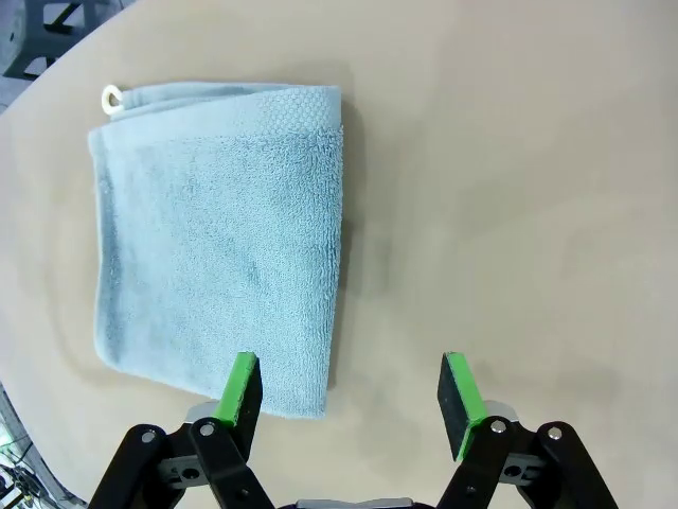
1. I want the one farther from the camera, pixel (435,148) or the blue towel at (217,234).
the blue towel at (217,234)
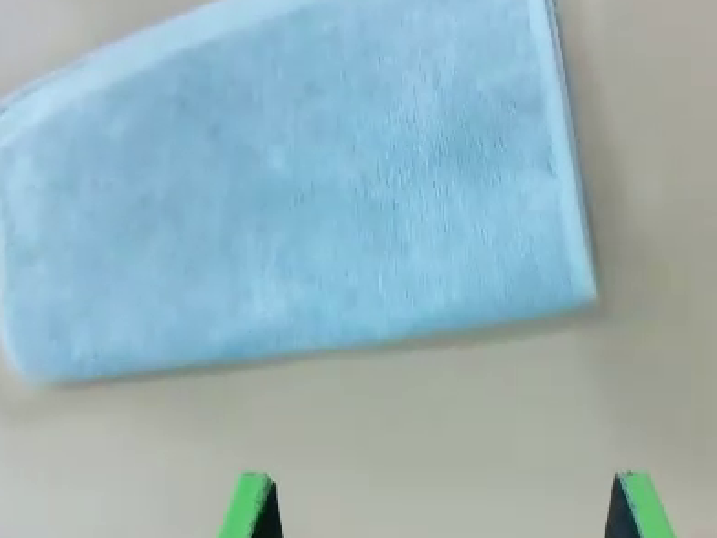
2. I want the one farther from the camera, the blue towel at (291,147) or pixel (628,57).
the blue towel at (291,147)
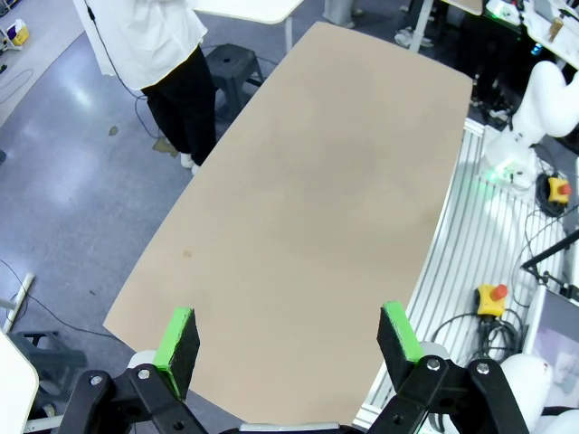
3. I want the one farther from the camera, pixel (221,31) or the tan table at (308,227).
pixel (221,31)
